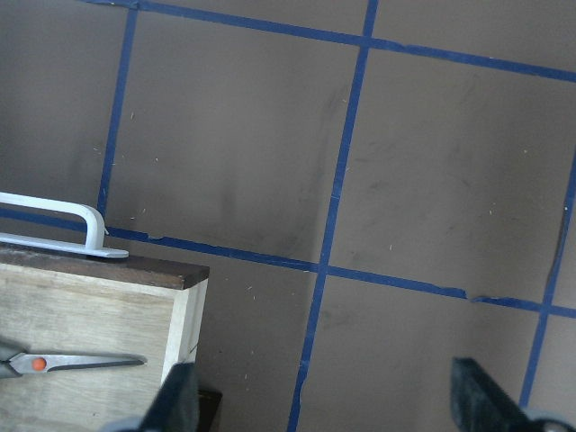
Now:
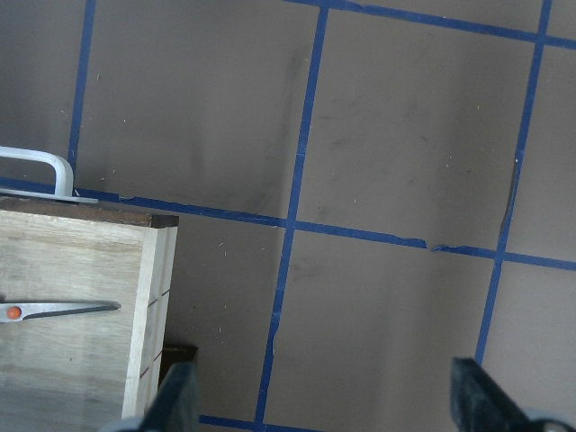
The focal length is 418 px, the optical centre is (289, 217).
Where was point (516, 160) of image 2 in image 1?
[565, 208]
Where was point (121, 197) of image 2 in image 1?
[150, 237]
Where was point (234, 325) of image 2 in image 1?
[261, 372]
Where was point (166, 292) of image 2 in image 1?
[195, 348]
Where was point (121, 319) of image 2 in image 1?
[146, 375]
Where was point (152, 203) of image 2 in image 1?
[181, 244]
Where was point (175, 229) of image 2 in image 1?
[205, 282]
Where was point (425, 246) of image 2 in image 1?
[465, 296]
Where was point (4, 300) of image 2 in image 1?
[30, 350]
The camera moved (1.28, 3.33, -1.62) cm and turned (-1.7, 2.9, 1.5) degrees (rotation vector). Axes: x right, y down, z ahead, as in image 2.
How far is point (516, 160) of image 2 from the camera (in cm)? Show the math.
In image 1: (565, 208)
Lens distortion: small
Without the rotation = (565, 208) rotated by (1.7, -2.9, -1.5) degrees = (535, 189)
Shift in y = 189 - 160 = 29 px
Pixels from centre = 189 - 217 = -28 px
Depth = (focal length × move down - pixels from centre × move ahead) / shift = (418 × 3.33 - (-28) × (-1.62)) / 29 = (1391.94 - 45.36) / 29 = 1346.58 / 29 = 46.4 cm
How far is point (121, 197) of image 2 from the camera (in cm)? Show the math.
In image 1: (150, 237)
Lens distortion: small
Without the rotation = (150, 237) rotated by (1.7, -2.9, -1.5) degrees = (127, 229)
Shift in y = 229 - 197 = 32 px
Pixels from centre = 229 - 217 = 12 px
Depth = (focal length × move down - pixels from centre × move ahead) / shift = (418 × 3.33 - 12 × (-1.62)) / 32 = (1391.94 - (-19.44)) / 32 = 1411.38 / 32 = 44.1 cm
